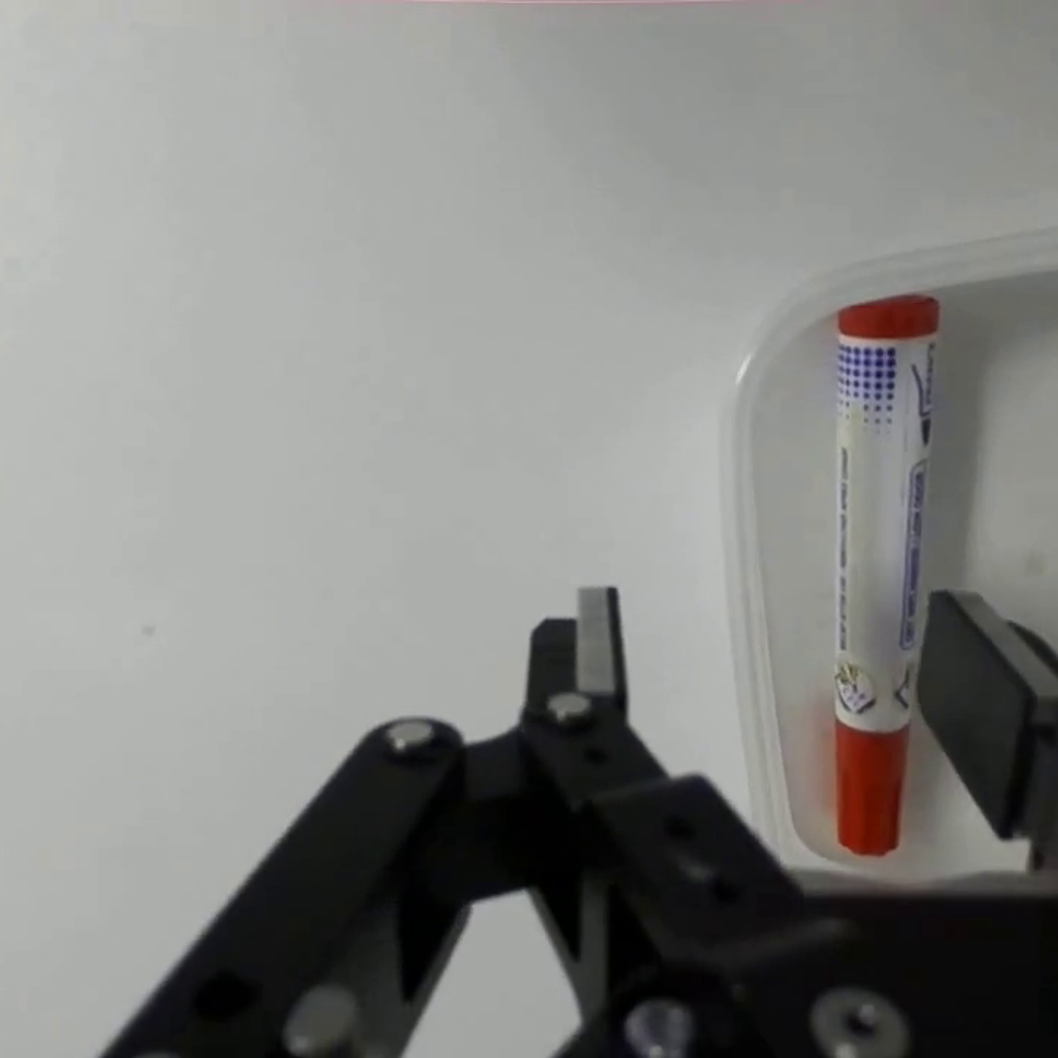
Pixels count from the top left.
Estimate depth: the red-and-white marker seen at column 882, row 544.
About 23.2 cm.

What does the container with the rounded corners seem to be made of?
Translucent plastic

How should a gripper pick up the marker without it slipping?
Grip it gently across its middle

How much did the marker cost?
The photo doesn't show the marker's price, so I can't tell.

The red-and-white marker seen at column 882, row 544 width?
About 1.7 cm.

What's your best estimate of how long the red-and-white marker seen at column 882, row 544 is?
About 13.0 cm.

